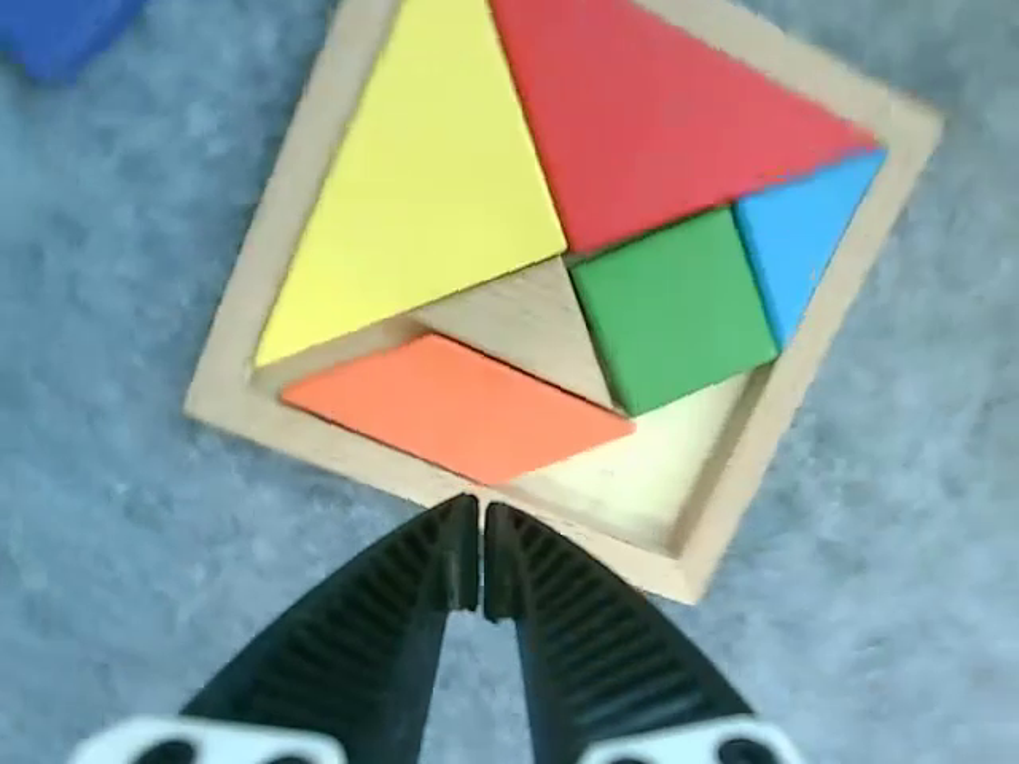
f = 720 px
Operator: What depth does the camera see the green square at? A rough figure will do.
Robot: ~15 cm
Operator: In the real world, how wide is the green square? A rough figure will do.
Robot: ~4 cm
Operator: So how far is the small plain-wood triangle seen at [534, 327] from the square wooden tray seen at [271, 207]? A rough figure will do.
Robot: ~6 cm
